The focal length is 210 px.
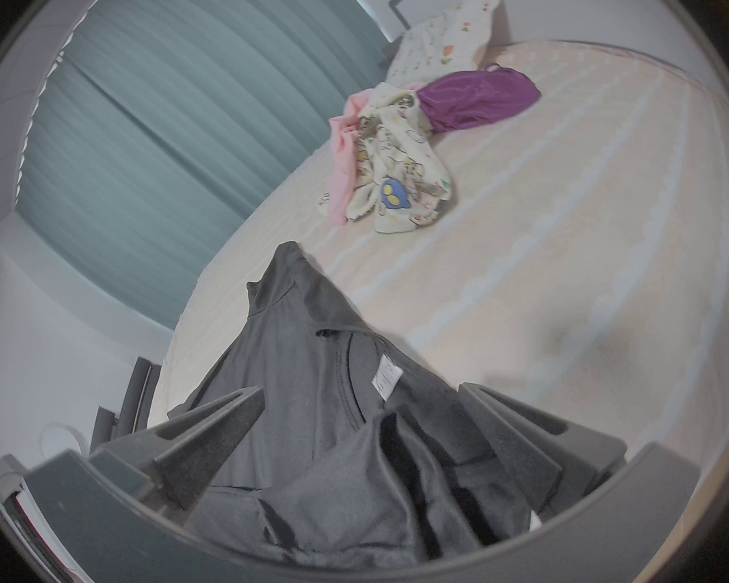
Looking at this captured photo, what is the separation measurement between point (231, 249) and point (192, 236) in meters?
0.944

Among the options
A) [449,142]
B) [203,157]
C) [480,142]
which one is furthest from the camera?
[203,157]

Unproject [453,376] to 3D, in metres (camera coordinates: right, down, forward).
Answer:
(0.061, 0.057, 0.132)

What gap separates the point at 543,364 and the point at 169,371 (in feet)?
3.459

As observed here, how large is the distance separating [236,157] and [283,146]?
0.334 metres

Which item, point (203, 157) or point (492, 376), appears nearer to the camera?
point (492, 376)

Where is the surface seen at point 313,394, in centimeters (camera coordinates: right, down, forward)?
(-4.7, 9.7, 18.3)

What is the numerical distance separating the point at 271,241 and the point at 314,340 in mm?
404

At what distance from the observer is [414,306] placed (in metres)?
0.179

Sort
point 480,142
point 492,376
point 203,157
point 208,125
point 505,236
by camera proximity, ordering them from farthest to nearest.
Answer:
point 203,157 > point 208,125 > point 480,142 > point 505,236 > point 492,376

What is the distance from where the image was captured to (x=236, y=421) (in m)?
0.064

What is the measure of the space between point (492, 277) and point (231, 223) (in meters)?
1.797

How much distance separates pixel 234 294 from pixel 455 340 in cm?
53.5

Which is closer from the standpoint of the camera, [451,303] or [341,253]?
[451,303]

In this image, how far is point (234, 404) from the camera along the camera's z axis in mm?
66

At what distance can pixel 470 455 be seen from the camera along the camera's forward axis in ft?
0.316

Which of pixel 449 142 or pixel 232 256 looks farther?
pixel 232 256

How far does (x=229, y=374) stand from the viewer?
0.294 meters

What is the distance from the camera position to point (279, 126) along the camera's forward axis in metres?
1.090

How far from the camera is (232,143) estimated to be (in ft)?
3.480

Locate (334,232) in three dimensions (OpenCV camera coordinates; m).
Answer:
(-0.047, -0.095, 0.327)

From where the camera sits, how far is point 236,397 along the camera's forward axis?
2.84 inches

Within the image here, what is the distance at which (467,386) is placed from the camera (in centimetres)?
8.6
